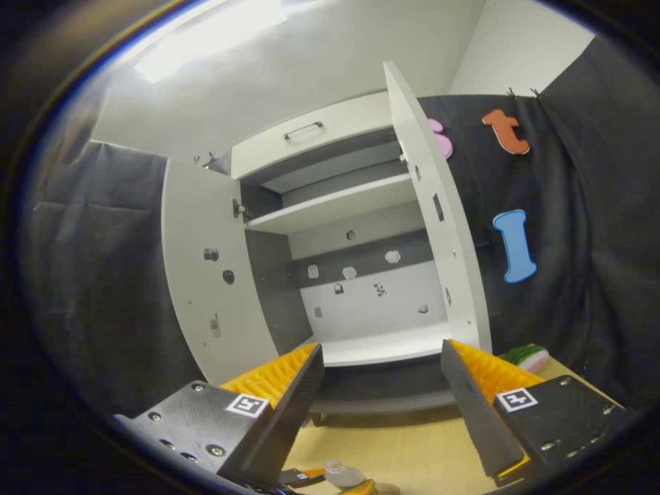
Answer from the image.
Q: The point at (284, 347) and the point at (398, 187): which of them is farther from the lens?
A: the point at (284, 347)
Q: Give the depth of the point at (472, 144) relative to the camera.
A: 28.1 inches
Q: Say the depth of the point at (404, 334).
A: 25.7 inches
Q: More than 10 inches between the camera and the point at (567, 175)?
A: yes
